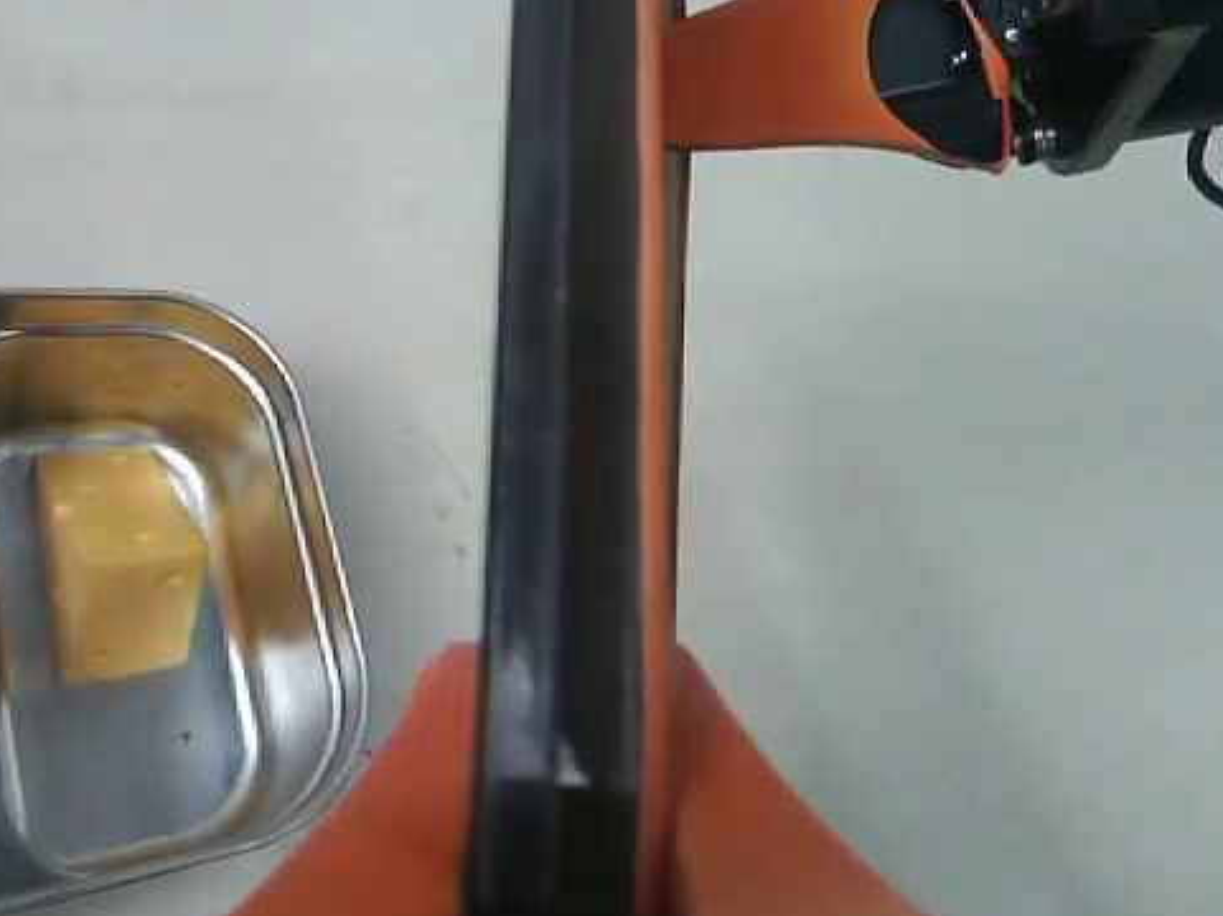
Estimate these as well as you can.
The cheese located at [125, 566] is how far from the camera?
Around 32.3 centimetres.

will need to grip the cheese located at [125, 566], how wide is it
Around 4.3 centimetres.

